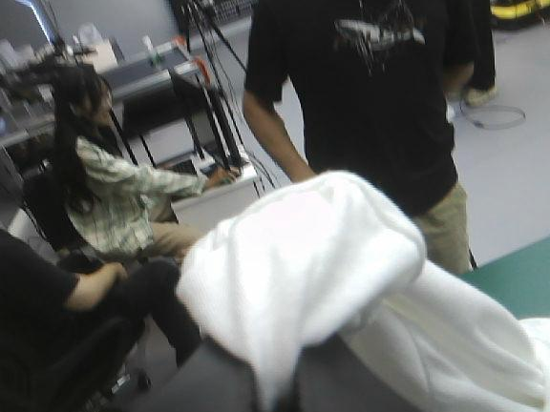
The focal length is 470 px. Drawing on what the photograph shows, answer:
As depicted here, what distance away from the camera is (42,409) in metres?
1.572

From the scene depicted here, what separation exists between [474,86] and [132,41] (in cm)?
372.5

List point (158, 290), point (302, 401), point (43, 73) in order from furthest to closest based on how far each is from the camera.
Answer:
point (43, 73) → point (158, 290) → point (302, 401)

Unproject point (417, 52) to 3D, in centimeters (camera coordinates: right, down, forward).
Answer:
(29.5, -31.8, 97.3)

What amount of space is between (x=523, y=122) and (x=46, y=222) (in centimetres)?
318.5

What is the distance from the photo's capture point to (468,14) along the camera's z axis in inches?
39.09

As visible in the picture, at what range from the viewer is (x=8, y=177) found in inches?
129.27

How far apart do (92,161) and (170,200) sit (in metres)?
0.393

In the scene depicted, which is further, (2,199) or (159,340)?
(2,199)

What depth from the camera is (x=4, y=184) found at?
3.290 metres

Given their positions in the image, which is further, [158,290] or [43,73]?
[43,73]

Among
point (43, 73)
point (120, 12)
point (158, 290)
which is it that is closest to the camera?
point (158, 290)

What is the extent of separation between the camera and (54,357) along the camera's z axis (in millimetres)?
1609

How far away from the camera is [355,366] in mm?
79

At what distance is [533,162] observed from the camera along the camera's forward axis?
8.799ft

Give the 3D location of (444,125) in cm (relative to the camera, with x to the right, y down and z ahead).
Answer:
(39.2, -18.8, 109.6)

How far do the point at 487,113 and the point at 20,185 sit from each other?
130.24 inches

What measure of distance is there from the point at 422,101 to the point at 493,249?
1.390m

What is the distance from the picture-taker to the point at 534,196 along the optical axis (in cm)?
241.8

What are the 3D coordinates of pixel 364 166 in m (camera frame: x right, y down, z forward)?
(0.213, -0.095, 1.128)

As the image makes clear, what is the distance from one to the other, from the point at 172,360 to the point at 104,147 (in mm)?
1032

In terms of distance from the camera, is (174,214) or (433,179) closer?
(433,179)

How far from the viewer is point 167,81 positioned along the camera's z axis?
256.5cm
